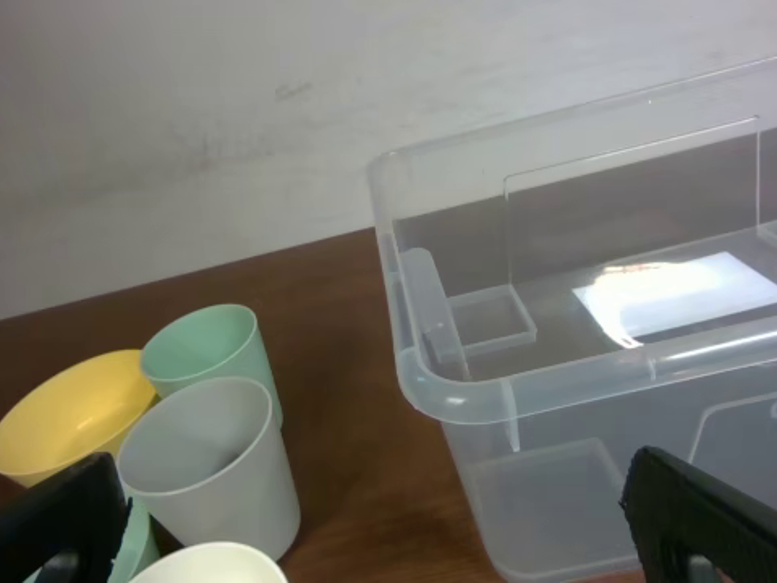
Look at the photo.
Operator: Were the green cup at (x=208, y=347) dragged directly toward the gripper, would it drift right or left in this view?
Robot: Right.
Operator: Scanning the image from right to left, would you reach the green cup after or before the gripper?
Robot: After.
